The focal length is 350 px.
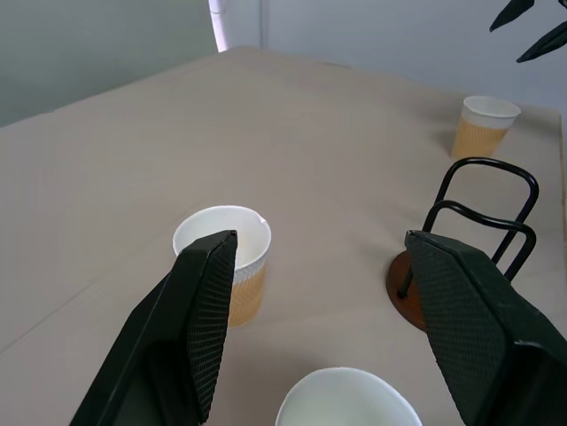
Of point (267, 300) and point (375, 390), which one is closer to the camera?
point (375, 390)

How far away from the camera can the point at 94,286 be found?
12.14 inches

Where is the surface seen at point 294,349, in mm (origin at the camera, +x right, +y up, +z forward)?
(9, -105, 273)

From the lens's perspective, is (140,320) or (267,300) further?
(267,300)

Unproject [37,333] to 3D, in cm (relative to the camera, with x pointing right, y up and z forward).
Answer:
(-19.2, -9.3, 27.1)

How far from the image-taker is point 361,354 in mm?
268

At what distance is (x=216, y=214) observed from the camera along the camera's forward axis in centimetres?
28.0

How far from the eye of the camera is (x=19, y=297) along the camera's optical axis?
0.971 ft

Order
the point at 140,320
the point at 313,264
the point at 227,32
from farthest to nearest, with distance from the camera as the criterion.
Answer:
the point at 227,32 → the point at 313,264 → the point at 140,320

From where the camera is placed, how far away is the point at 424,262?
3.62 inches

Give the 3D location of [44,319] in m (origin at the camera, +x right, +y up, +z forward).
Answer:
(-0.194, -0.084, 0.281)

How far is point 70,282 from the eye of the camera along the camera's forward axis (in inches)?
12.21

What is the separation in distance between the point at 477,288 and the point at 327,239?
30.5 centimetres

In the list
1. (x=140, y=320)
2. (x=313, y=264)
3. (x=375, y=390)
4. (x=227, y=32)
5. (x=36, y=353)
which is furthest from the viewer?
(x=227, y=32)

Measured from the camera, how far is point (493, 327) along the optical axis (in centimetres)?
6.2

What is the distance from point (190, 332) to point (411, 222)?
366 millimetres

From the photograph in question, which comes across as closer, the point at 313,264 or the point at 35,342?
the point at 35,342

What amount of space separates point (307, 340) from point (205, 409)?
0.714 feet

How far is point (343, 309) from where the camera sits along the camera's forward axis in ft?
0.994

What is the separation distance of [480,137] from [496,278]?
0.468 metres

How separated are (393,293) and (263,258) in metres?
0.131

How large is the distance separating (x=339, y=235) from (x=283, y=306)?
0.364ft

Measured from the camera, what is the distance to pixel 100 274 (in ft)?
1.045
